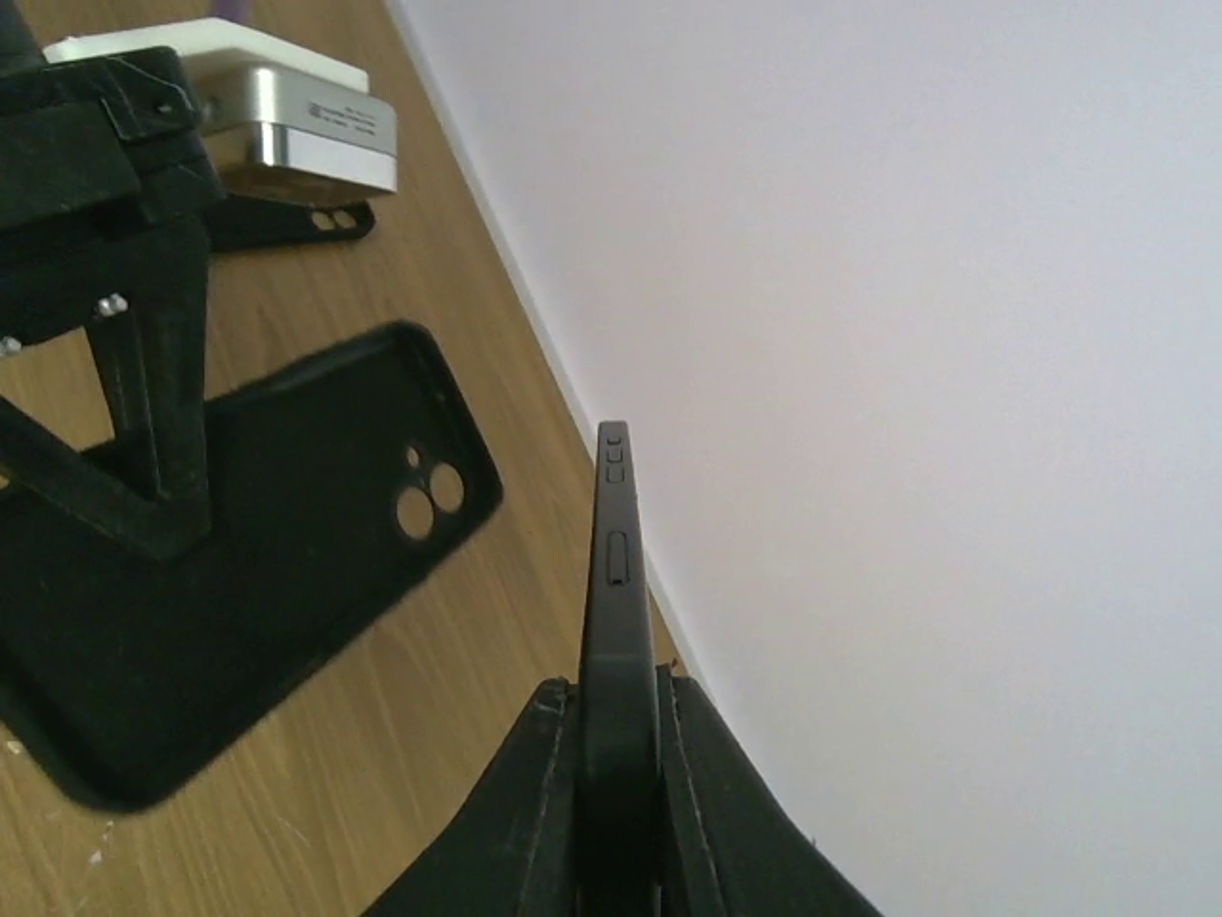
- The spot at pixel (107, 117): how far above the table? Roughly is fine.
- 247 mm.
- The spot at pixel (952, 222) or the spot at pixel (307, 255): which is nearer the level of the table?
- The spot at pixel (307, 255).
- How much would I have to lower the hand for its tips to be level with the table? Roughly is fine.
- 293 mm.
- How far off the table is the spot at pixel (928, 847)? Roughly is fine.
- 108 mm.
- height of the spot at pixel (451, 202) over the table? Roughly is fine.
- 0 mm.
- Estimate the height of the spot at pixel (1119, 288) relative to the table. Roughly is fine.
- 350 mm.
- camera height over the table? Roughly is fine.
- 362 mm.
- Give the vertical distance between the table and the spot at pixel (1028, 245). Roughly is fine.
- 323 mm.
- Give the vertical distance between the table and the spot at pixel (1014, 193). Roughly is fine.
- 329 mm.
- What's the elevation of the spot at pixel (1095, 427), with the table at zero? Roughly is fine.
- 312 mm.
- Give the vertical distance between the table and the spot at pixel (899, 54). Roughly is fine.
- 311 mm.
